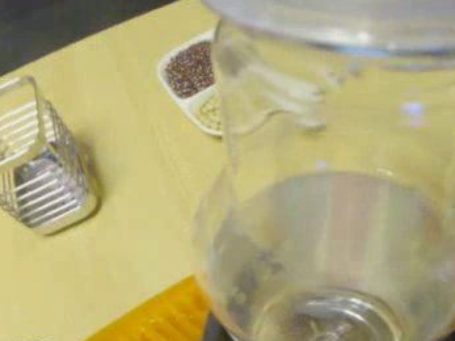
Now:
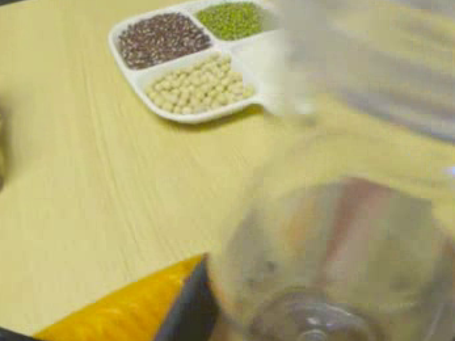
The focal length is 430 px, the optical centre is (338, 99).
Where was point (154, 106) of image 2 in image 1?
[204, 127]
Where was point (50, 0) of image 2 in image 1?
[97, 40]
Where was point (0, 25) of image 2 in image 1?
[62, 71]
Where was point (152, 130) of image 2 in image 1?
[206, 145]
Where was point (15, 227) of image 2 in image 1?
[117, 232]
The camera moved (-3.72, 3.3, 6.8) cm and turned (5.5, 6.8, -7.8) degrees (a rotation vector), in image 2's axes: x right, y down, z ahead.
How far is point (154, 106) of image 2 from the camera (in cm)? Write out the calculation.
Match in image 1: (204, 127)
Lens distortion: too large to triangulate
Estimated depth ≈ 23.5 cm
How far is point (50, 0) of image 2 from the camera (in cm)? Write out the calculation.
Match in image 1: (97, 40)
Lens distortion: too large to triangulate
Estimated depth ≈ 34.2 cm
